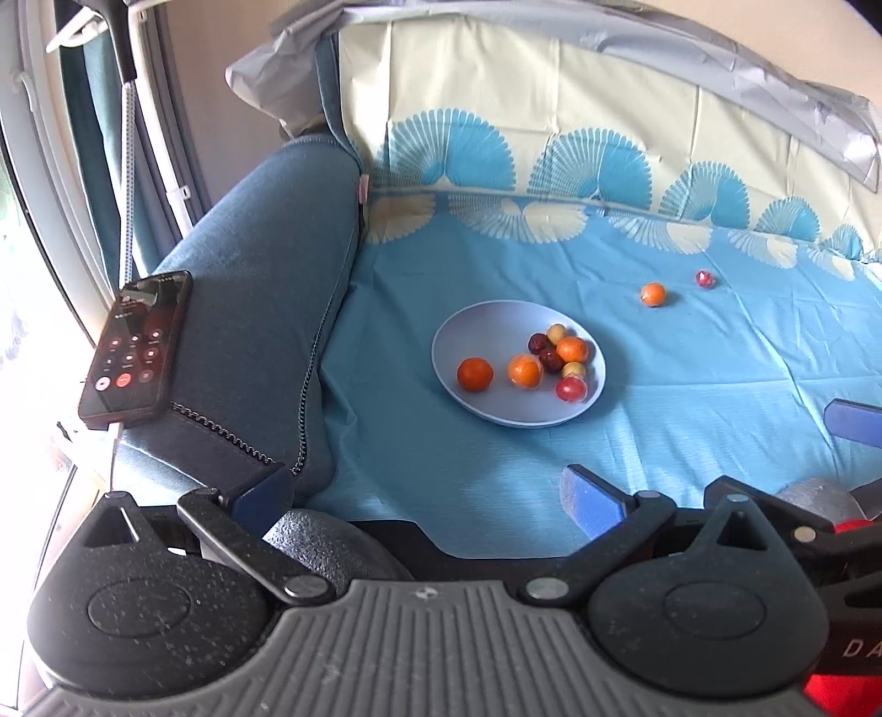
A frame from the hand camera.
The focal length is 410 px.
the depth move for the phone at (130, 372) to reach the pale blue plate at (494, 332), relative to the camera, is farther
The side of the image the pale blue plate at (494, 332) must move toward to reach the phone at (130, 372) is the left.
